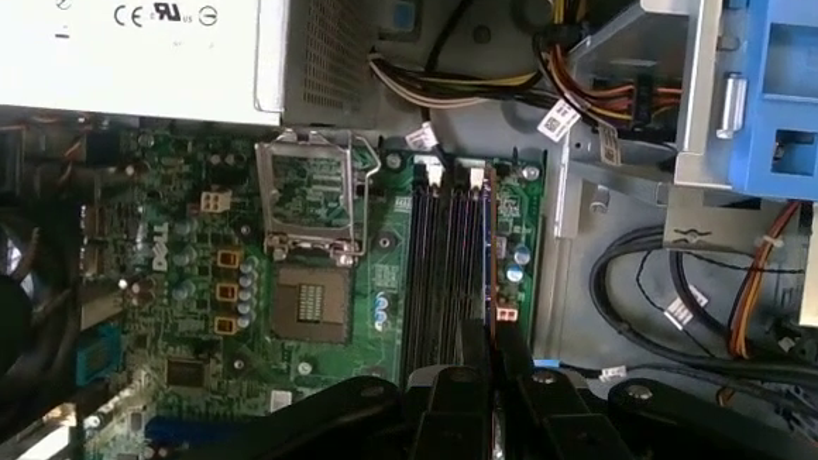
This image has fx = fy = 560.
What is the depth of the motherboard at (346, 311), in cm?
30.5
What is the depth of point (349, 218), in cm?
29.3
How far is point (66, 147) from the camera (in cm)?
25.6
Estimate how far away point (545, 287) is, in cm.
30.7
